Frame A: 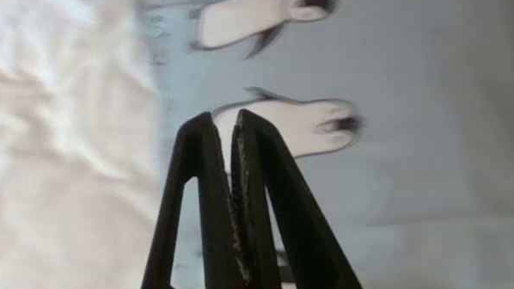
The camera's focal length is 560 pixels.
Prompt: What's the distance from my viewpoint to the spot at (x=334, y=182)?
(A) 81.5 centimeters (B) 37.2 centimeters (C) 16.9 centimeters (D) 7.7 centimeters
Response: (B)

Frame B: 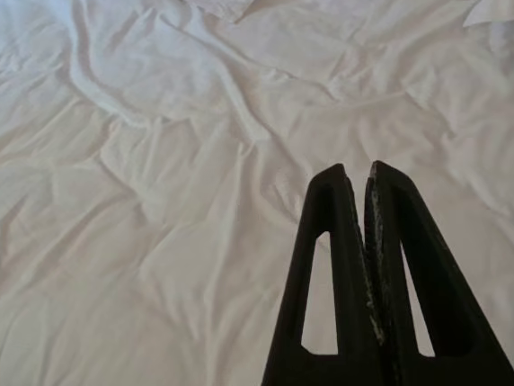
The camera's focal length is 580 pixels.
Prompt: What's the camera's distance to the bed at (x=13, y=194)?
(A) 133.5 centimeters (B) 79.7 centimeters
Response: (B)

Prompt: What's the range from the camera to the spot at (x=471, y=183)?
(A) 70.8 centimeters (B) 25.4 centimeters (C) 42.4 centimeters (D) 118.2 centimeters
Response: (A)

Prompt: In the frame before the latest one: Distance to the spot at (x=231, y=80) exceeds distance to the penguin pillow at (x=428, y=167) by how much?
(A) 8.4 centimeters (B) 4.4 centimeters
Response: (A)

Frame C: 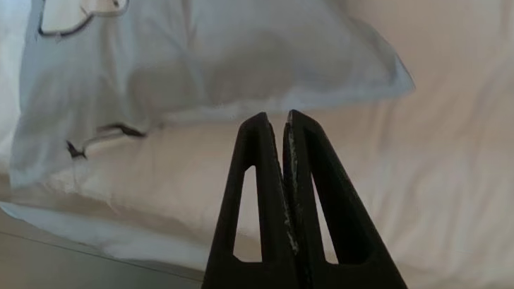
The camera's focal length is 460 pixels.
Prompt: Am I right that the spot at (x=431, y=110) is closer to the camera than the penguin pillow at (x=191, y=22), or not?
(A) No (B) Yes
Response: (A)

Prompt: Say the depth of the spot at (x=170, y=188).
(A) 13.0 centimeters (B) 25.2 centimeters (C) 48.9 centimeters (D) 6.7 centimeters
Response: (C)

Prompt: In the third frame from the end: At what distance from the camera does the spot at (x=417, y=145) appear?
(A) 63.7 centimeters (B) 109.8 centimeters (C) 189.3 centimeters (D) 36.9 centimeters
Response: (D)

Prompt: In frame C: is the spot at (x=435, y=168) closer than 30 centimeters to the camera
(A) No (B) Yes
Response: (A)

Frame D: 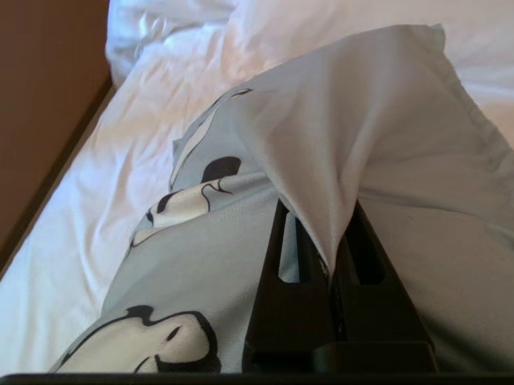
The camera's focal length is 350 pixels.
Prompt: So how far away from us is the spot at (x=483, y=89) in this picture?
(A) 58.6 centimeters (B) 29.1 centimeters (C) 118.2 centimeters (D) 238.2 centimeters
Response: (A)

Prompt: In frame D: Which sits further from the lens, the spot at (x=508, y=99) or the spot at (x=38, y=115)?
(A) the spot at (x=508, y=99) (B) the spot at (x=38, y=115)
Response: (B)

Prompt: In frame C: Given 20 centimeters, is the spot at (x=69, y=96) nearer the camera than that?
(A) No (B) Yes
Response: (A)

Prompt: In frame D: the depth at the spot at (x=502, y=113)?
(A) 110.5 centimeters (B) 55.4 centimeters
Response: (B)

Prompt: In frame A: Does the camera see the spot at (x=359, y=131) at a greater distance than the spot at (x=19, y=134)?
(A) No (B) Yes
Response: (A)

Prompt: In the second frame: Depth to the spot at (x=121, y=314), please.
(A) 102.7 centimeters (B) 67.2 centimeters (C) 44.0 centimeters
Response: (B)

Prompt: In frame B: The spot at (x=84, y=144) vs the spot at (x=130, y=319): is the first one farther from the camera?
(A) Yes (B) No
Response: (A)

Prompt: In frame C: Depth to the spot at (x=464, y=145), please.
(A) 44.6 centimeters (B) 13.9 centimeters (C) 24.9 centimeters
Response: (A)

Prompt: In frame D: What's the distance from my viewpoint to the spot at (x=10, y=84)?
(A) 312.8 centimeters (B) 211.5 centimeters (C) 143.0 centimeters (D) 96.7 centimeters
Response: (C)

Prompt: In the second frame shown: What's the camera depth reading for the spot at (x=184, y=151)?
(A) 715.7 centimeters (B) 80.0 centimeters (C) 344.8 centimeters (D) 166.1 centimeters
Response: (B)

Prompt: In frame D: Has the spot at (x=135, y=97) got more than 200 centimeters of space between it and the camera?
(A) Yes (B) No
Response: (B)

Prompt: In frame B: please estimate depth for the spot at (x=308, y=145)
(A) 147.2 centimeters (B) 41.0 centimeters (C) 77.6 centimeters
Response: (C)

